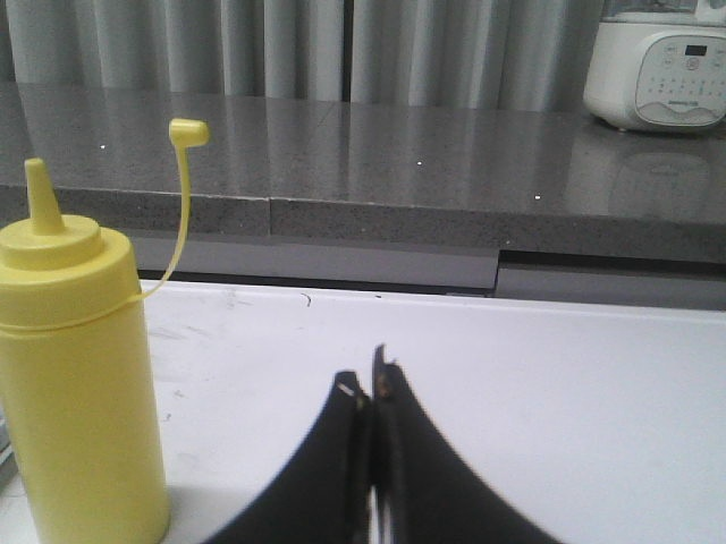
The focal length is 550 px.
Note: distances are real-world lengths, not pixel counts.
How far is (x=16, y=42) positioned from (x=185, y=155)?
41.89 inches

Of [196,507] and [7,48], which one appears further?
[7,48]

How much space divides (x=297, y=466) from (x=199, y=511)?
0.881 feet

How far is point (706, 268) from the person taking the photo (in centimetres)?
52.0

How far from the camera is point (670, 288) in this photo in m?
0.53

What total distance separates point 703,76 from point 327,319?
26.02 inches

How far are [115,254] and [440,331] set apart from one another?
31.3 centimetres

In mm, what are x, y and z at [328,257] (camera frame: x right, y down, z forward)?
(-38, -2, 549)

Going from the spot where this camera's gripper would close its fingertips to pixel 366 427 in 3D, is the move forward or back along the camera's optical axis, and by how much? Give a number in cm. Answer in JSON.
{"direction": "back", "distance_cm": 2.6}

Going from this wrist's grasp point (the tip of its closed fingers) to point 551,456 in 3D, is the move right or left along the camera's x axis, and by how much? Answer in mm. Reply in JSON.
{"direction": "right", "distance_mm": 117}

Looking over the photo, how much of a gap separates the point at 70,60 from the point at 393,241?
0.89 metres

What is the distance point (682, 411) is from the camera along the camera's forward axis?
1.311 ft

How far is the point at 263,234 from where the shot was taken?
52.7 cm

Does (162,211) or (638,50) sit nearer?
(162,211)

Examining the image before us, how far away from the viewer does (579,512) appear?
0.32 m

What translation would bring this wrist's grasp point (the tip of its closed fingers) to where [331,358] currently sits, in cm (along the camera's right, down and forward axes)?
(-2.9, 4.8, 33.0)

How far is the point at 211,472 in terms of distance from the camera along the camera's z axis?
13.21 inches

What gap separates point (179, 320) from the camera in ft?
1.63

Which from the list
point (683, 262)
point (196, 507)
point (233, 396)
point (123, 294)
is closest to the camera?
point (123, 294)

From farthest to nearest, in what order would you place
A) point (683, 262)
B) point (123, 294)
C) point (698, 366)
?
1. point (683, 262)
2. point (698, 366)
3. point (123, 294)

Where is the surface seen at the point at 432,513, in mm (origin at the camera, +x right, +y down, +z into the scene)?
(8, 30, 66)

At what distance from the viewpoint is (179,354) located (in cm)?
44.8

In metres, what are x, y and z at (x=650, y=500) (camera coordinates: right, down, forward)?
(0.164, 0.139, 0.324)

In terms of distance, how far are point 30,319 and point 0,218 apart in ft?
1.29

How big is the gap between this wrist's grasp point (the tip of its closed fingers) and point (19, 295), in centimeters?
16.1

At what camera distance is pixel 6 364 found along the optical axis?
221 millimetres

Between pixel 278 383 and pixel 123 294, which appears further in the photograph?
pixel 278 383
